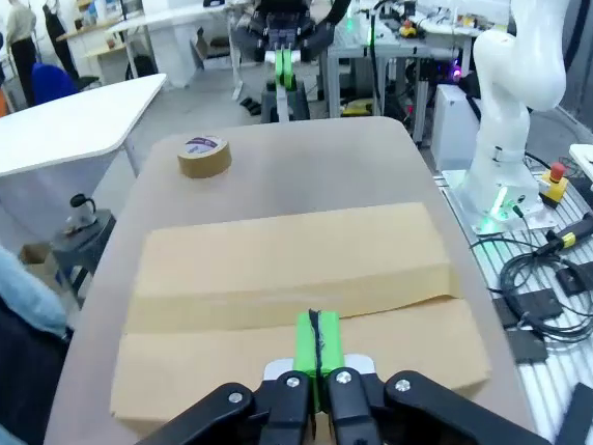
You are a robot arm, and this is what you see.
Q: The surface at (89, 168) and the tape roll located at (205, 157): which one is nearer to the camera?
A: The tape roll located at (205, 157)
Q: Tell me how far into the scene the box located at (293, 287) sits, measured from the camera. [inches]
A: Approx. 15.2 in
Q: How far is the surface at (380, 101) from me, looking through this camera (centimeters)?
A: Approx. 213.4 cm
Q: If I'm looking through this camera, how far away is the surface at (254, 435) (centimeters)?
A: Approx. 9.5 cm
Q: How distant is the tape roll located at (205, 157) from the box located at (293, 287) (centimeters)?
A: Approx. 40.8 cm
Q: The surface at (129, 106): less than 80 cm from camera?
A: No
